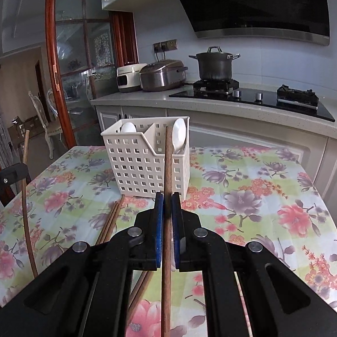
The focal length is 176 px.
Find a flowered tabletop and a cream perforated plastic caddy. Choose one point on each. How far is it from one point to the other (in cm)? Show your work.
Flowered tabletop: at (265, 195), depth ~ 32.0 cm
Cream perforated plastic caddy: at (148, 163), depth ~ 30.5 cm
Difference in the image plane ~ 24.8 cm
Depth difference = 32.0 - 30.5 = 1.5 cm
Total distance = sqrt(difference in the image plane**2 + depth difference**2) = sqrt(24.8**2 + 1.5**2) = 24.8 cm
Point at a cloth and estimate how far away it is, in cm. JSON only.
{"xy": [92, 214], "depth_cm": 32.0}
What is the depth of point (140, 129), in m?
0.360
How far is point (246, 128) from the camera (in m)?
0.632
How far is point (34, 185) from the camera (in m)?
0.429
